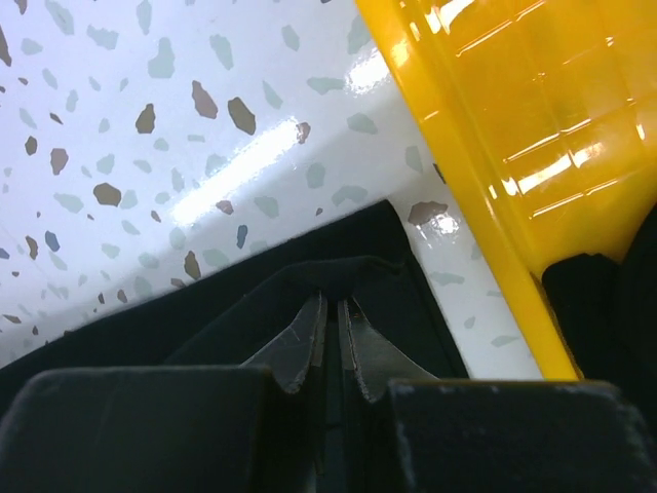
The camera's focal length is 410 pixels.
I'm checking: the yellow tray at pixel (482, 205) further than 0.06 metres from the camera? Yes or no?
yes
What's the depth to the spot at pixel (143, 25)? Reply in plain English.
It's about 0.207 metres away.
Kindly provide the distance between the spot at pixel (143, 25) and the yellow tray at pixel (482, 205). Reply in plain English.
I'd say 0.194 metres.
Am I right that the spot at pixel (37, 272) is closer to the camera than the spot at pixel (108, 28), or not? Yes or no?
no
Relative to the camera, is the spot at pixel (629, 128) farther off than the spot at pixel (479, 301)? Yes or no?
no
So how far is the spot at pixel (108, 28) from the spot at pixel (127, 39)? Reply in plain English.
It comes to 0.012 metres.
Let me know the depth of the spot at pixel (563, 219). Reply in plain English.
Estimated at 0.189 metres.
